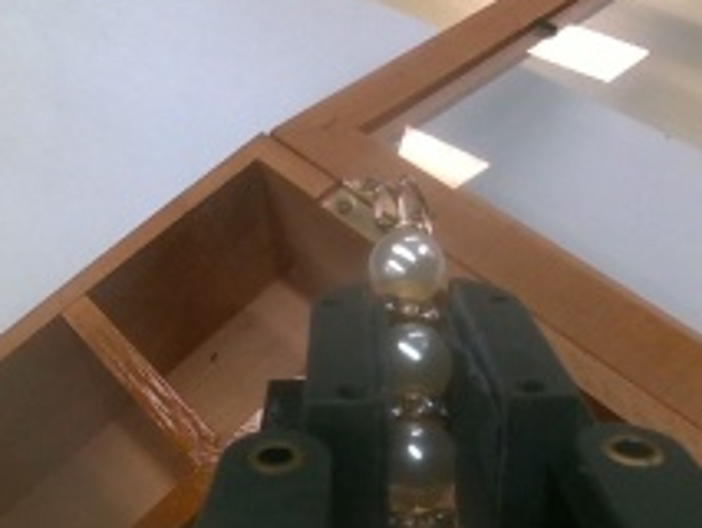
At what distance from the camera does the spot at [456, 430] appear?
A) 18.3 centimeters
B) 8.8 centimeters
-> B
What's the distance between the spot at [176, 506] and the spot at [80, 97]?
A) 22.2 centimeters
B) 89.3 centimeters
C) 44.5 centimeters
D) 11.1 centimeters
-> A
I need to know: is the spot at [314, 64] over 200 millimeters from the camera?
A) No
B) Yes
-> B
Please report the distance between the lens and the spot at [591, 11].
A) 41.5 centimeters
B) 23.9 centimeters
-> B
